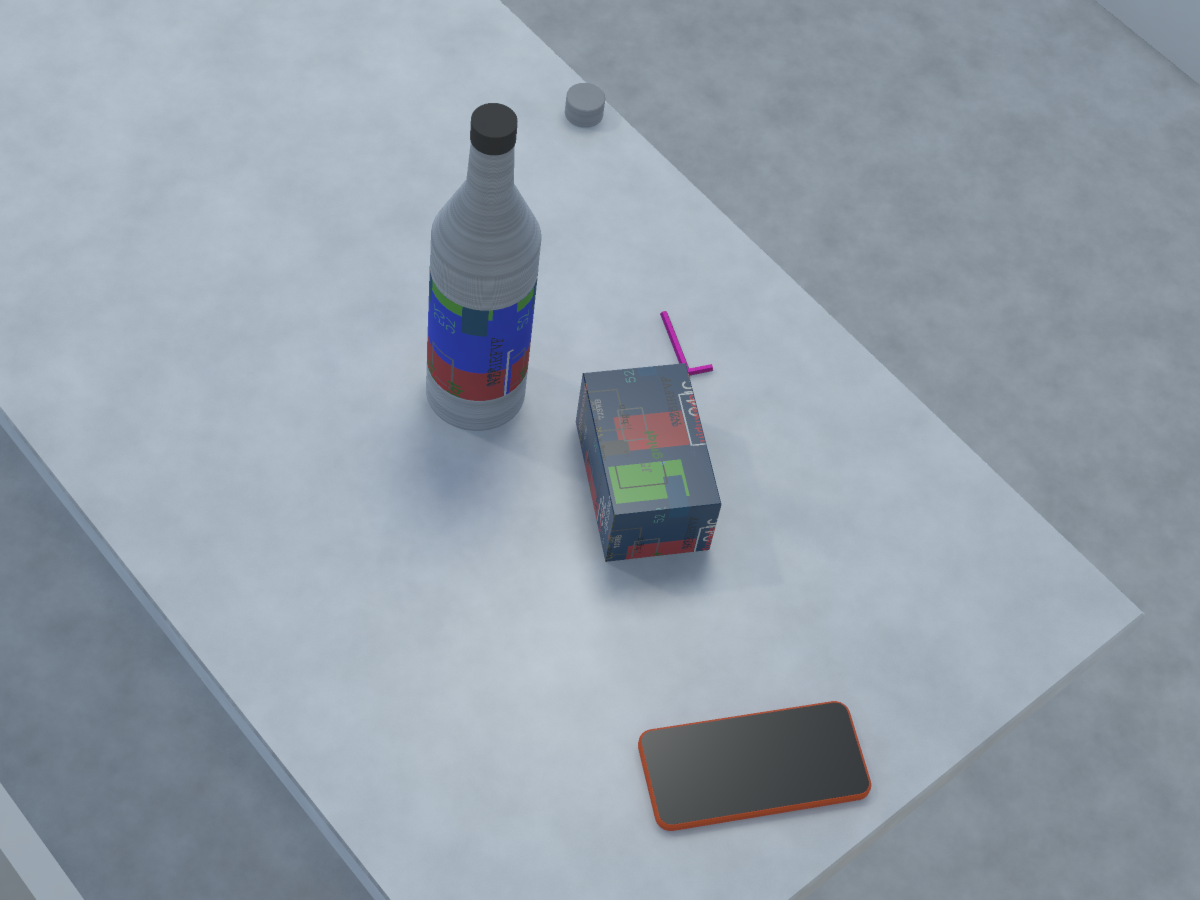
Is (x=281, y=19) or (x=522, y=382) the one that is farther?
(x=281, y=19)

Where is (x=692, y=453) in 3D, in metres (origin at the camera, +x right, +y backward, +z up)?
(0.066, -1.446, -0.003)

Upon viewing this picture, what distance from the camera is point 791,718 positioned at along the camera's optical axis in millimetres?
1400

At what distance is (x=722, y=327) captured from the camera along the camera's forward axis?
5.226 ft

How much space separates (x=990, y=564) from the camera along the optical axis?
4.901 ft

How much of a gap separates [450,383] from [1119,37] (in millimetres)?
1779

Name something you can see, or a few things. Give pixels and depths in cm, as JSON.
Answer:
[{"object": "cylinder", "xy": [584, 105], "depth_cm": 168.1}, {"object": "phone", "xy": [753, 765], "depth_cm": 137.7}]

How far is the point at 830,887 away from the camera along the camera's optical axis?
2166 mm

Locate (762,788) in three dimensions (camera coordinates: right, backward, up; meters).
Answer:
(0.111, -1.369, -0.230)

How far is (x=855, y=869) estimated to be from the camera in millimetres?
2180

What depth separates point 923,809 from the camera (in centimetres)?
222.6

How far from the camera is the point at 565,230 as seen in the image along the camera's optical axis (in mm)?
1633

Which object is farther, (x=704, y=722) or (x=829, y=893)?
(x=829, y=893)

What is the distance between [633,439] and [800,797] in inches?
11.02

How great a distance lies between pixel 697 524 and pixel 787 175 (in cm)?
136.1

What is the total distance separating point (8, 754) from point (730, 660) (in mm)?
1049

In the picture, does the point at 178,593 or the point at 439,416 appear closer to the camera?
the point at 178,593

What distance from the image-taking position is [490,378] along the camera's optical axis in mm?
1462
